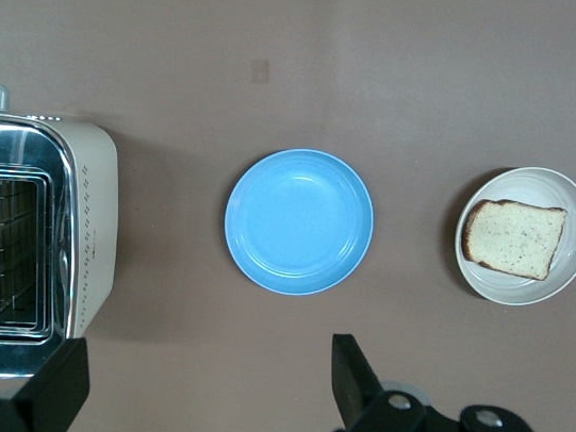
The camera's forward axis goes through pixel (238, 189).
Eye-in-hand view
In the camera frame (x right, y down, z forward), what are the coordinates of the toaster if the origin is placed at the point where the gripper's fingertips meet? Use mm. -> (-165, -76, 198)
